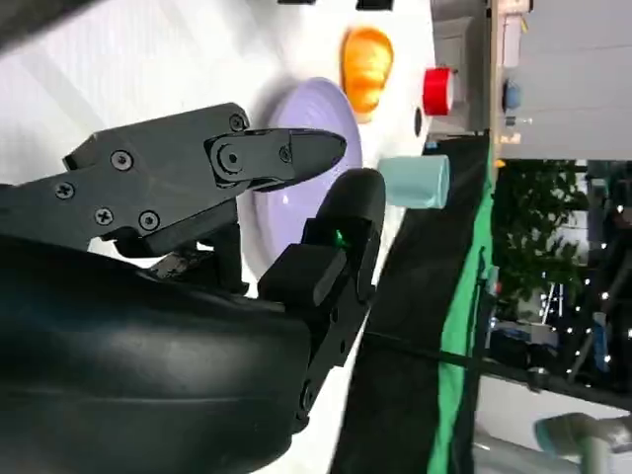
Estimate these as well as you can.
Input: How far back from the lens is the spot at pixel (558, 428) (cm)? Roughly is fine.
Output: approx. 128 centimeters
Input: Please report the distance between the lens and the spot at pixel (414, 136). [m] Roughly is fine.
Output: approx. 0.77 meters
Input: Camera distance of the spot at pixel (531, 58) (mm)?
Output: approx. 2260 millimeters
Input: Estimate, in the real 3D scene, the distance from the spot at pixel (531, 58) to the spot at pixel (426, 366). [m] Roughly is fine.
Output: approx. 2.19 meters
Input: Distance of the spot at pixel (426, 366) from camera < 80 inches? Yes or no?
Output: yes
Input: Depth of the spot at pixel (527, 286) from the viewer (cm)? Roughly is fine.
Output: approx. 442 centimeters
